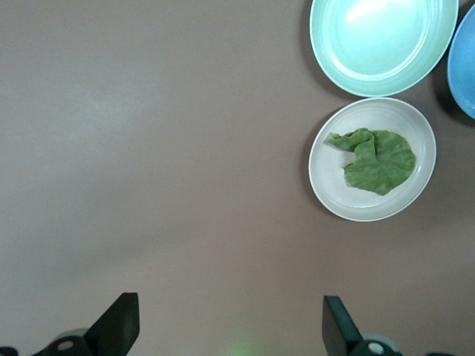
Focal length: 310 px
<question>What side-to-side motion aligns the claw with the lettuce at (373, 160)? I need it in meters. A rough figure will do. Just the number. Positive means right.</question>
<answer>+0.20</answer>
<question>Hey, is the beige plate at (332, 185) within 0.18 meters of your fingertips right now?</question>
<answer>No</answer>
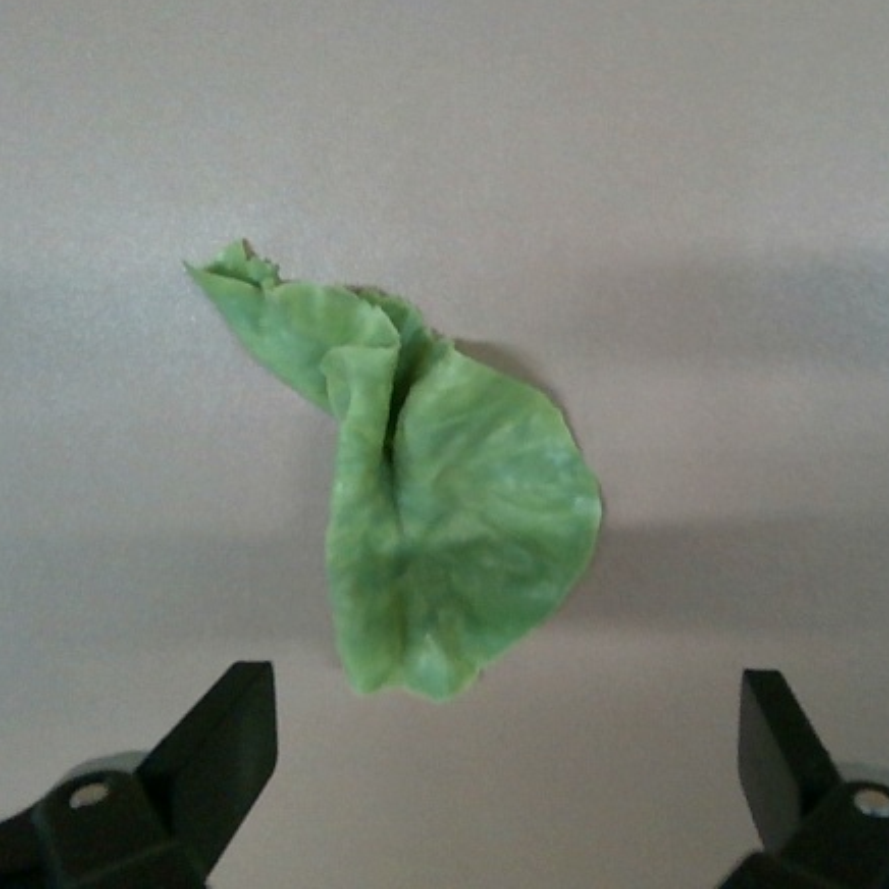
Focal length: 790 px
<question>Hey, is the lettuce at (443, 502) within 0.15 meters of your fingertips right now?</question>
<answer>Yes</answer>
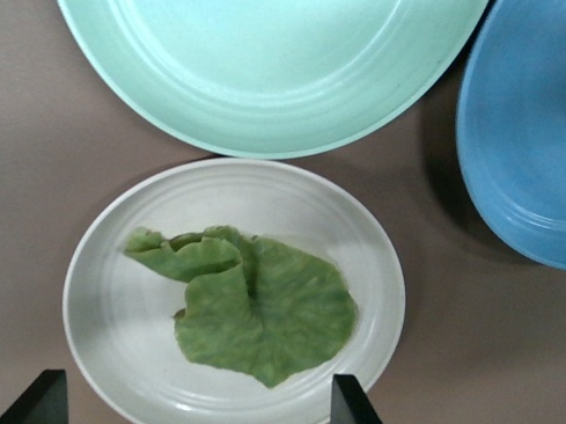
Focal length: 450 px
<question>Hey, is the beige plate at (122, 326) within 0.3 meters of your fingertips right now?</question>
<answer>Yes</answer>
